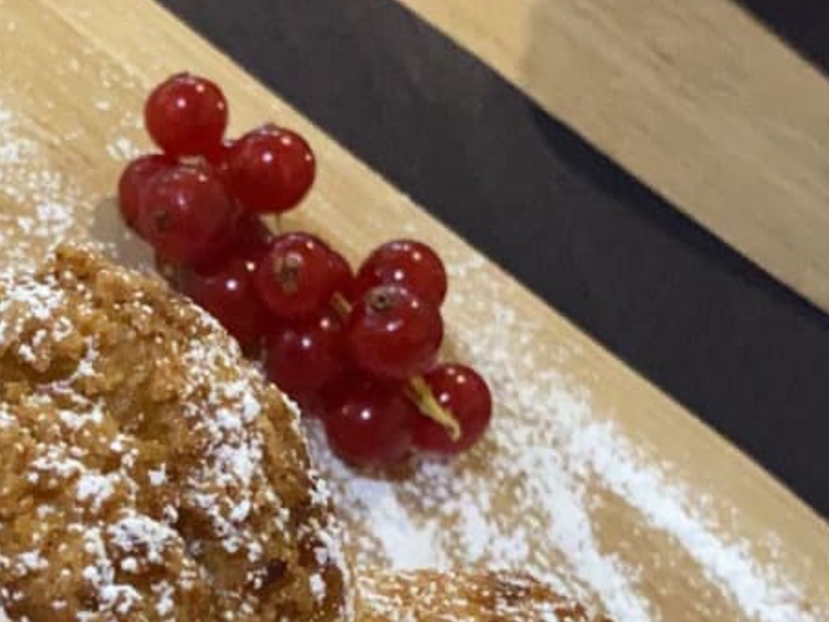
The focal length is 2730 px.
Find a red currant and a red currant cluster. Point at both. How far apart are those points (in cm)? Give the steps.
Red currant: at (188, 214), depth ≈ 29.4 cm
Red currant cluster: at (298, 282), depth ≈ 29.3 cm
Difference across the image ≈ 1.4 cm
Depth difference = 29.4 - 29.3 = 0.1 cm
Distance = √(difference across the image² + depth difference²) = √(1.4² + 0.1²) = 1.4 cm
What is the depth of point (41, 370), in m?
0.240
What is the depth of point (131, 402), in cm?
24.2
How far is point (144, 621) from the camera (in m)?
0.235
